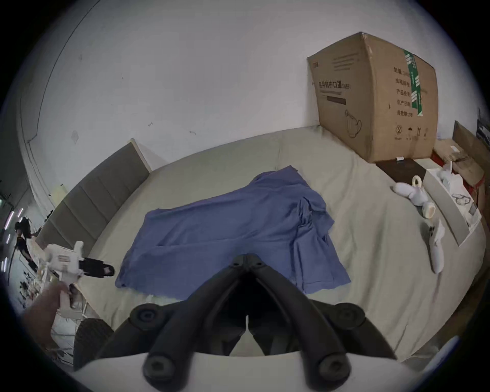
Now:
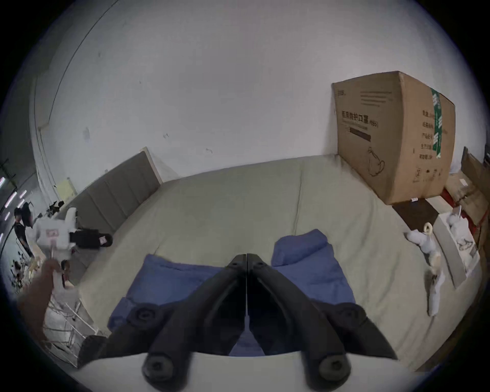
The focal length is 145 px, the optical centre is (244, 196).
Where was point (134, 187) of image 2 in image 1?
[124, 177]
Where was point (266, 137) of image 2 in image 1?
[246, 114]
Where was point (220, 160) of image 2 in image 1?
[204, 142]
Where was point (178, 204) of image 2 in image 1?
[165, 185]
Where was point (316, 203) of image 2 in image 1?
[294, 165]
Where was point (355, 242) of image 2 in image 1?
[335, 195]
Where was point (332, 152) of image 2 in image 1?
[314, 123]
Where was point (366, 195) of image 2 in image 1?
[347, 155]
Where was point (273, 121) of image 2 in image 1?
[252, 98]
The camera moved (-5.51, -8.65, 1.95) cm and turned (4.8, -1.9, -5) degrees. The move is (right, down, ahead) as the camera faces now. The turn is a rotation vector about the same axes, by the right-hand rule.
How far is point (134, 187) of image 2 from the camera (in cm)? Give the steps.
Match in image 1: (124, 177)
Lens distortion: too large to triangulate
Estimated depth ≈ 92.0 cm
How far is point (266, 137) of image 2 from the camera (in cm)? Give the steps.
Match in image 1: (246, 114)
Lens distortion: too large to triangulate
Estimated depth ≈ 91.7 cm
